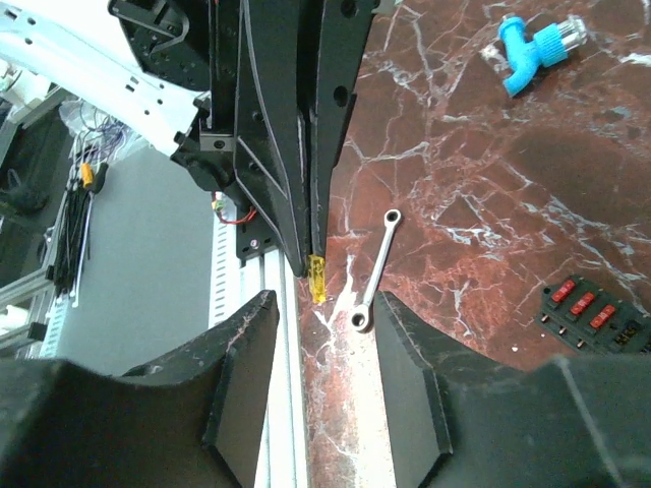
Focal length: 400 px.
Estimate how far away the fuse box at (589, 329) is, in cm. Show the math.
Real size: about 4.7 cm
Endpoints: (579, 349), (610, 294)
Size in the image = sqrt((610 - 579)^2 + (349 - 294)^2) = 63 px
Depth = focal length * real size / size in the image = 400 * 4.7 / 63 = 29.8 cm
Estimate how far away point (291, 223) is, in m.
0.183
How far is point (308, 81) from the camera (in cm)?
17.2
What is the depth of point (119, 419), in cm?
4.2
